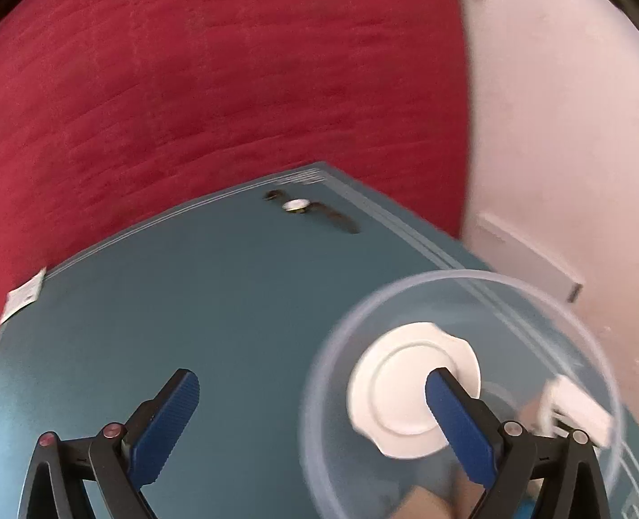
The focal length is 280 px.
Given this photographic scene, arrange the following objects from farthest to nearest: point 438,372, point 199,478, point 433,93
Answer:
point 433,93, point 199,478, point 438,372

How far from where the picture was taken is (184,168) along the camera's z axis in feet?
1.47

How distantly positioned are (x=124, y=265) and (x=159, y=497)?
32.5 centimetres

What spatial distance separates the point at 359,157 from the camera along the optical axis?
58.4cm

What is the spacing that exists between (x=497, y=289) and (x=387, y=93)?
20.51 inches

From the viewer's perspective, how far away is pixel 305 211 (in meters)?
0.38

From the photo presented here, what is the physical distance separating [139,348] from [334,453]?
0.674 ft

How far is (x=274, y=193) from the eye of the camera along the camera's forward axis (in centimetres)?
42.1

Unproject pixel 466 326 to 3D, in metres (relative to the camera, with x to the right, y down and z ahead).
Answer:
(0.119, 0.051, 0.196)

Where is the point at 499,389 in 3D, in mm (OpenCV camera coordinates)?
(127, 86, 147)

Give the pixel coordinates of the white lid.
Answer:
[402,401]

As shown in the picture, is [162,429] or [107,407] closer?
[162,429]

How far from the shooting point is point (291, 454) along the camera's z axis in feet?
0.44

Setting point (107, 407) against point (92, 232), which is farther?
point (92, 232)

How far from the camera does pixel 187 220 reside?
0.41 metres

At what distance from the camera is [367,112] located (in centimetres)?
53.6

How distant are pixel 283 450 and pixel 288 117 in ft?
1.72

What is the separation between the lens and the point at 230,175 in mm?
492
